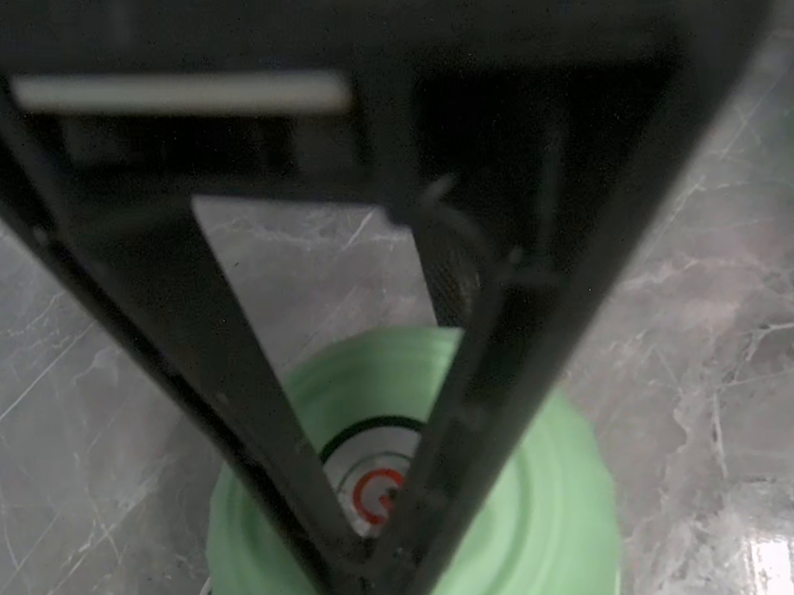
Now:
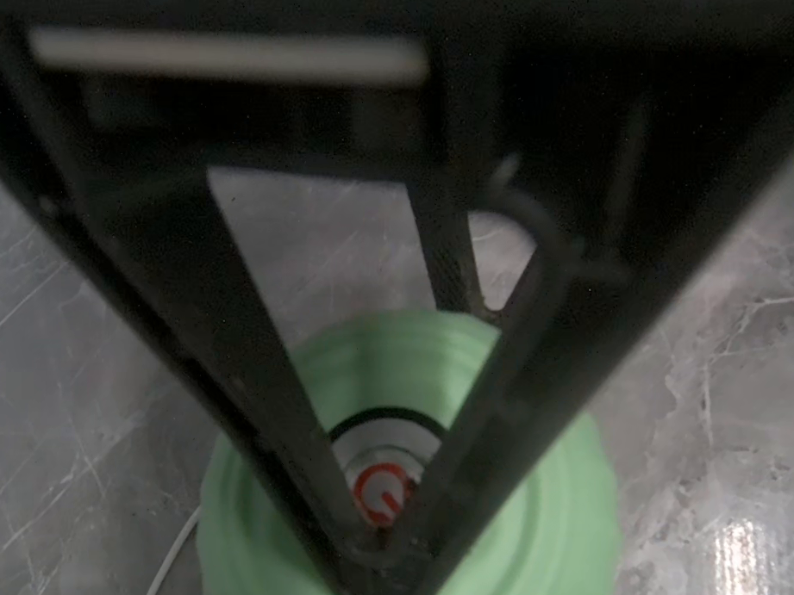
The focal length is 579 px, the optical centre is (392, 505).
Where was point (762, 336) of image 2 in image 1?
[771, 362]
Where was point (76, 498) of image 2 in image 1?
[94, 566]
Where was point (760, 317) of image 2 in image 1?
[767, 343]
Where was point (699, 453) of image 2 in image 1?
[714, 486]
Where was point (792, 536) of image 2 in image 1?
out of view
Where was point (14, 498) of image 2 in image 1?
[35, 568]
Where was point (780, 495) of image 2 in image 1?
out of view
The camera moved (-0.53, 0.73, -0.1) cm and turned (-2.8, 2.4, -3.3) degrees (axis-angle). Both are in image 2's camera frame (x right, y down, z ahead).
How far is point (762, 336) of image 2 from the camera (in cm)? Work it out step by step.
Same point in image 1: (771, 362)
Lens distortion: small, but non-square pixels can throw off triangulation
Depth ≈ 20.8 cm
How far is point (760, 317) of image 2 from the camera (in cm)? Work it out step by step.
Same point in image 1: (767, 343)
Lens distortion: small, but non-square pixels can throw off triangulation
Depth ≈ 21.0 cm
